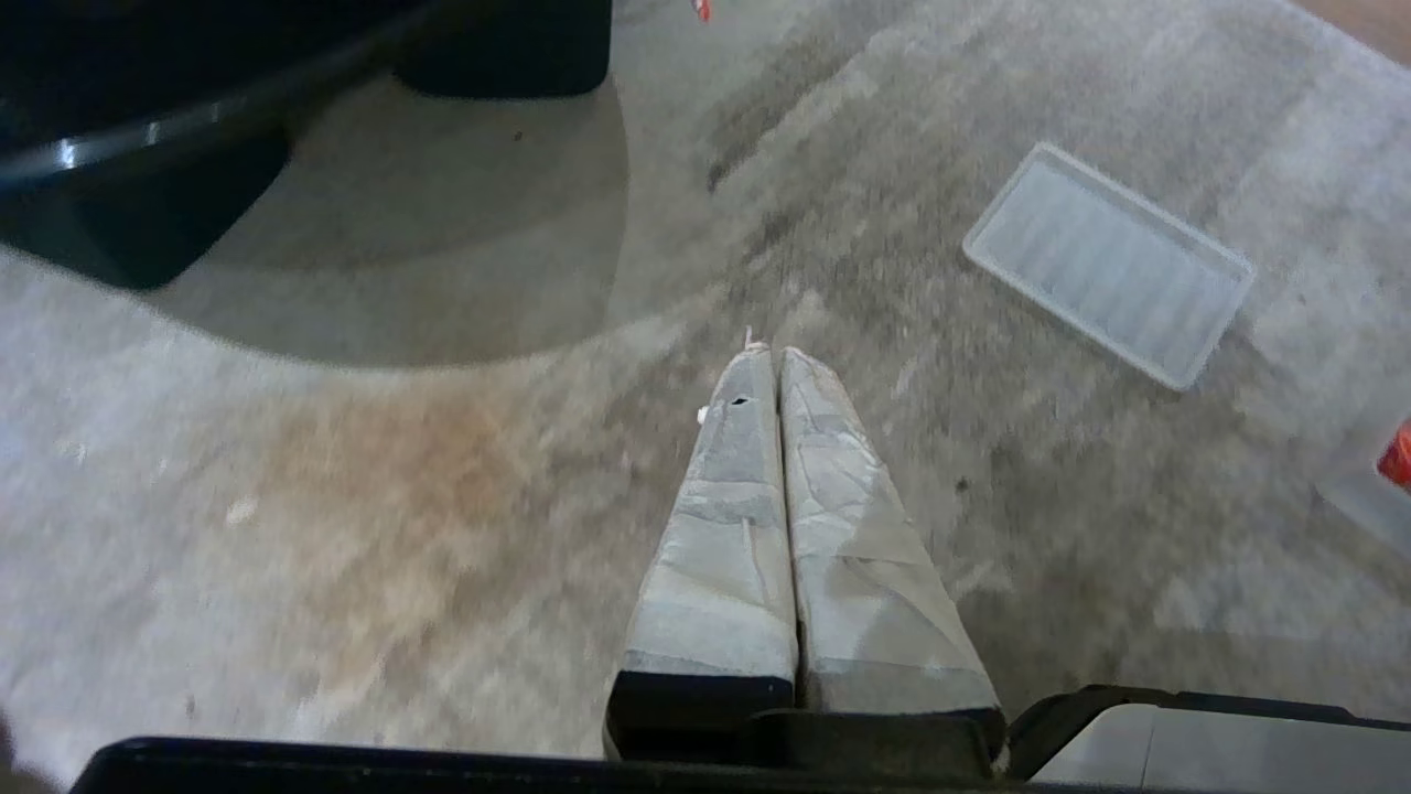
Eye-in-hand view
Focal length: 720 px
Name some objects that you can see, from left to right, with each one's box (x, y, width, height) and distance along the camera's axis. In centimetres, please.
- clear plastic tray: [963, 143, 291, 247], 75.4 cm
- red object: [1378, 420, 33, 69], 65.4 cm

